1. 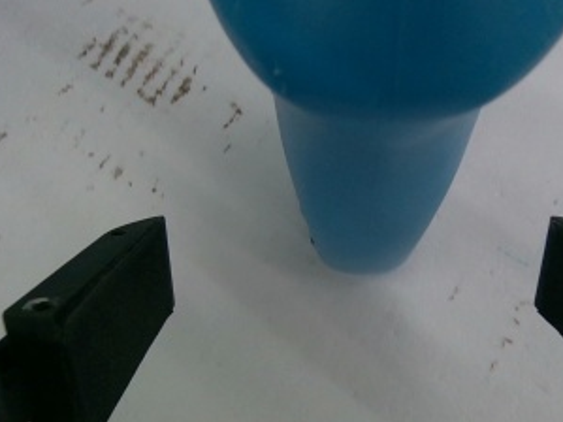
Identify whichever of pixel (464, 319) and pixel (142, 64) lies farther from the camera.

pixel (142, 64)

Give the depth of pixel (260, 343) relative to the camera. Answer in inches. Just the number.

7.0

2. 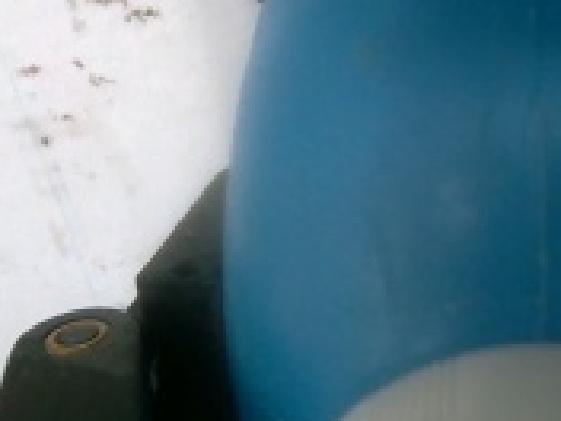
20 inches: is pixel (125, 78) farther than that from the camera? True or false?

False

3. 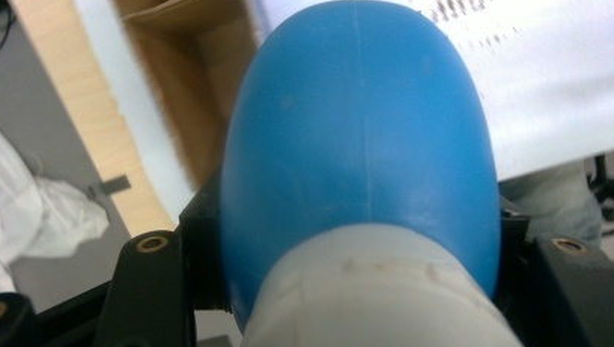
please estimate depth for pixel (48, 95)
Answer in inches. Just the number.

43.3

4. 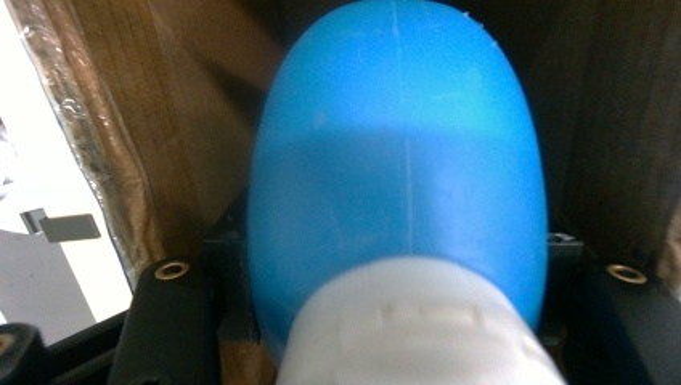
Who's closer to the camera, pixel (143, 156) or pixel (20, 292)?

pixel (143, 156)

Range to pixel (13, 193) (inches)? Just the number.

11.5

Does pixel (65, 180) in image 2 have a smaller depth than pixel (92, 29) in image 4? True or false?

False

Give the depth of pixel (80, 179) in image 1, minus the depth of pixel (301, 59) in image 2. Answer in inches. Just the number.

5.7

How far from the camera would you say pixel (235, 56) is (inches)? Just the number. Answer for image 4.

4.6

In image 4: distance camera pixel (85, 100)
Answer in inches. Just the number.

2.2

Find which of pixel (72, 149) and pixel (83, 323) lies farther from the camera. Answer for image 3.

pixel (72, 149)

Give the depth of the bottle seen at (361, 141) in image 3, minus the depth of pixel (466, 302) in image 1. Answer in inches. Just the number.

-4.0

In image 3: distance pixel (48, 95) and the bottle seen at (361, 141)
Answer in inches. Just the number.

54.8

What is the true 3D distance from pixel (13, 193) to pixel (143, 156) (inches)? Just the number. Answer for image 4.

12.9

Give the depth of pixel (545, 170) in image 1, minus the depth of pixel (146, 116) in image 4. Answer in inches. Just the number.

4.3

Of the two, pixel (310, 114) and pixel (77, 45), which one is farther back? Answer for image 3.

pixel (77, 45)

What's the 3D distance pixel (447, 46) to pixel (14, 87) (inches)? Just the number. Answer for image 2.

11.5

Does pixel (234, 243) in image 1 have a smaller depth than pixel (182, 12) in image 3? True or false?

True

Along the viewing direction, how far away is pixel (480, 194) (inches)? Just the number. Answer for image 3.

2.9

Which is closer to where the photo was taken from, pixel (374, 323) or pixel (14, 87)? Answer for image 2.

pixel (374, 323)

